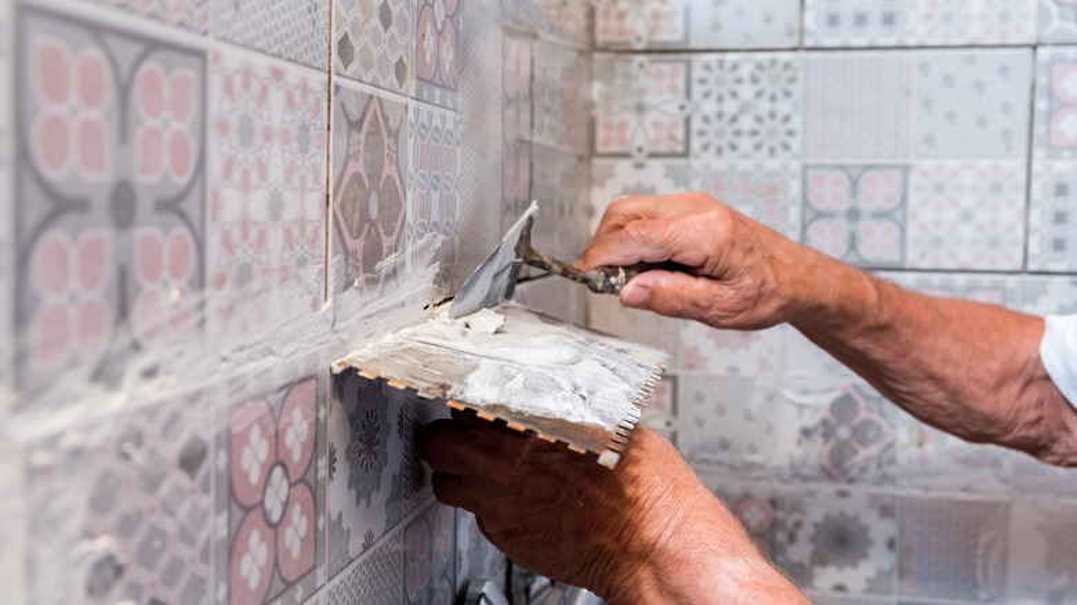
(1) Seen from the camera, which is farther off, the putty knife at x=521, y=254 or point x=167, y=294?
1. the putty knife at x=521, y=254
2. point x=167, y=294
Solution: 1
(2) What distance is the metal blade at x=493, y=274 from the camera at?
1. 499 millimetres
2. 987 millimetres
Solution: 2
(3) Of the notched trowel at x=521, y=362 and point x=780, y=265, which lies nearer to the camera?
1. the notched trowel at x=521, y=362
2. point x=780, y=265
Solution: 1
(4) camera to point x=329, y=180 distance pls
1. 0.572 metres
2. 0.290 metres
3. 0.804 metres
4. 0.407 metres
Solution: 3
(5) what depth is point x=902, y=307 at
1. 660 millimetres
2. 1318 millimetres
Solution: 2
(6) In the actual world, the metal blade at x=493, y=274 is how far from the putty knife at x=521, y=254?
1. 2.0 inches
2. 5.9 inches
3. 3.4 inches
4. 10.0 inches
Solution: 1
